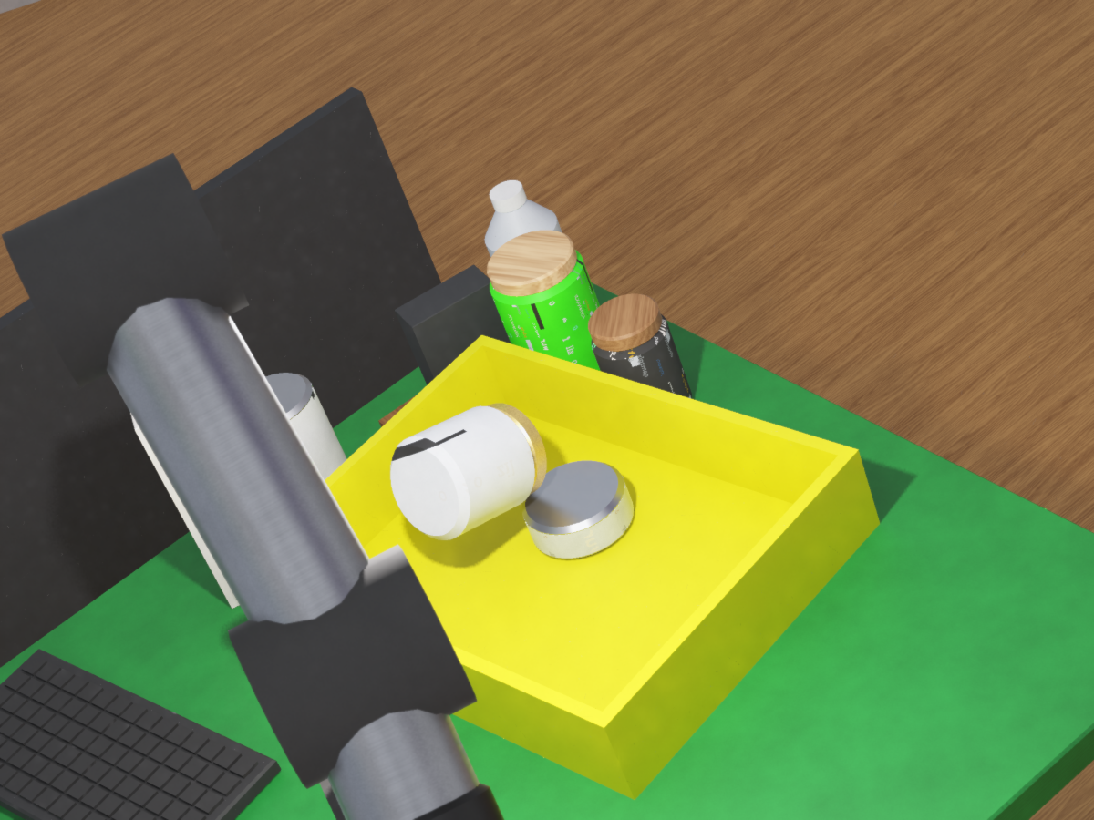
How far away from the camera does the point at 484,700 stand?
1623 millimetres

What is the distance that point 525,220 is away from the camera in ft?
6.43

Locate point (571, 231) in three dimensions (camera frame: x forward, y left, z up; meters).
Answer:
(3.647, -0.039, 0.289)

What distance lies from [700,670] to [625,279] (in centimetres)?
195.4

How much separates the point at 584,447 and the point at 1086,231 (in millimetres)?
1571

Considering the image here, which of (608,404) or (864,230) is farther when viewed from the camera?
(864,230)

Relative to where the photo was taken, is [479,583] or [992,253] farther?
[992,253]

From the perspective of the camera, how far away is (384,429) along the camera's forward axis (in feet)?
6.09

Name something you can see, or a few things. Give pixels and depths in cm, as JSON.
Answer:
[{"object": "keyboard", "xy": [113, 753], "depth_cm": 173.9}]

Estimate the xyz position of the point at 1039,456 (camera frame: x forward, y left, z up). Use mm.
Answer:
(2895, -634, -60)

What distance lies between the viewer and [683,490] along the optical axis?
70.63 inches

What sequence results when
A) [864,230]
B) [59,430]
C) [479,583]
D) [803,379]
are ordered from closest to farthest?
[479,583] → [59,430] → [803,379] → [864,230]

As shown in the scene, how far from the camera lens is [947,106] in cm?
359.3

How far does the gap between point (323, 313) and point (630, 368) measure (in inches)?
23.46

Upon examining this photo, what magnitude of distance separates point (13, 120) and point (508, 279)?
2.98 m

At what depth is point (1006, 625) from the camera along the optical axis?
1.58 metres

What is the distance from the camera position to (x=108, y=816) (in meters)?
1.69

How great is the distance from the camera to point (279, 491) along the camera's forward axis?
97.3cm
